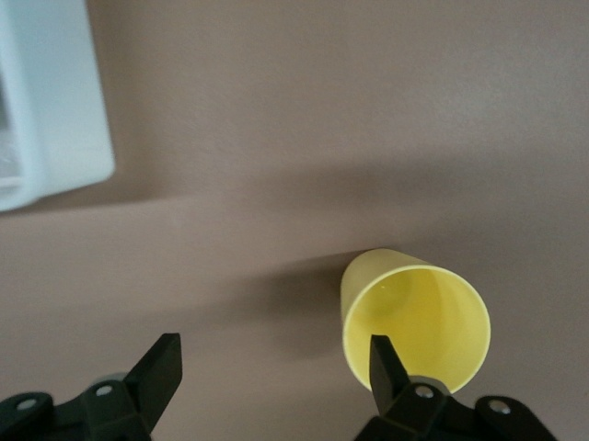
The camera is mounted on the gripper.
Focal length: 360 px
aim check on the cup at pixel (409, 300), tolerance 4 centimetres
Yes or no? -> No
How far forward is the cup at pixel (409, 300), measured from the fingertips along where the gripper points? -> The cup at pixel (409, 300): 9.6 centimetres.
